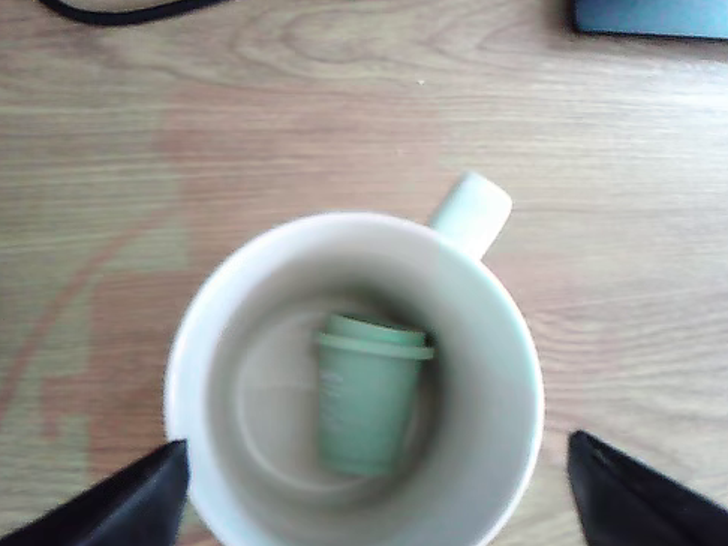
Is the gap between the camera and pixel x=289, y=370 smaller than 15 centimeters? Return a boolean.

false

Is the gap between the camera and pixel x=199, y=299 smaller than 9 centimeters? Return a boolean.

false

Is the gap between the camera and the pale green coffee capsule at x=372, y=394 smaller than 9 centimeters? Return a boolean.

false

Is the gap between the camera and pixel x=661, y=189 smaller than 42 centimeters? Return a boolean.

true

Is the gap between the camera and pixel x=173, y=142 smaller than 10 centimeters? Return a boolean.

false

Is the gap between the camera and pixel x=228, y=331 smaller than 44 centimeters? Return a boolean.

true

